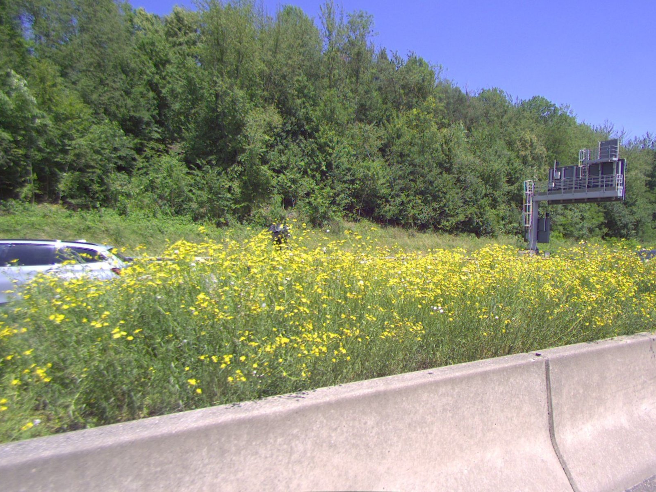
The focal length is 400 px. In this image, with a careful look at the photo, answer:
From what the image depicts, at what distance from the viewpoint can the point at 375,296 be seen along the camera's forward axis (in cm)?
262

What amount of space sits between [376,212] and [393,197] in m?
2.28

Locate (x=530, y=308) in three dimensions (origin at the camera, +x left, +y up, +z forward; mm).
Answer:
(-1461, -433, 2820)

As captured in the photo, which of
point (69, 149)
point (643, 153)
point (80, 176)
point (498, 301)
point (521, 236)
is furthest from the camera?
point (643, 153)

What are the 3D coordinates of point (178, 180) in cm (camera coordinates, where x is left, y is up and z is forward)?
(1073, 454, 2994)

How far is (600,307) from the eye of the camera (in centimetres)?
301

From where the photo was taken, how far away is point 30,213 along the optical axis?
2309cm

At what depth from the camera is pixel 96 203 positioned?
25471 millimetres

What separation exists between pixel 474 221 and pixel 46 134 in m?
37.1

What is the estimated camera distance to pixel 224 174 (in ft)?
109

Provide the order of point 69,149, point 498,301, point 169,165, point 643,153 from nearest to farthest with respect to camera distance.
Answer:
1. point 498,301
2. point 69,149
3. point 169,165
4. point 643,153

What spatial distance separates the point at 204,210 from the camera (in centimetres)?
3178

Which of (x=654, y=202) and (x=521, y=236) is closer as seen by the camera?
(x=521, y=236)

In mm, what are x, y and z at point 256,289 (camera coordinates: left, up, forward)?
(384, -227, 2233)

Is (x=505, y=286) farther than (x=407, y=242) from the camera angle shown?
No

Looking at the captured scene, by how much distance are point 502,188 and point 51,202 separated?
4401cm

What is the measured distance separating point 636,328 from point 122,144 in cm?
3365

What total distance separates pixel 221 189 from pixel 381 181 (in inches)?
641

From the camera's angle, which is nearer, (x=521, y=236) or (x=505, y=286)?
(x=505, y=286)

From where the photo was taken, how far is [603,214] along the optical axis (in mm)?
57978

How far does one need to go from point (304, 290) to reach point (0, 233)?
2409cm

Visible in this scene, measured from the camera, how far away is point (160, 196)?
3091 centimetres

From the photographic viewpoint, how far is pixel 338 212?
34195 mm
